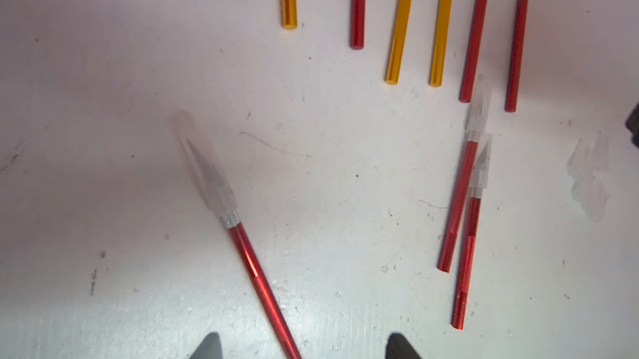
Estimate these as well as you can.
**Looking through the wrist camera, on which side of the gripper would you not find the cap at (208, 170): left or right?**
Right.

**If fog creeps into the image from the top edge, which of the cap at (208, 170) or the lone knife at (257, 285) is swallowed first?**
The cap.

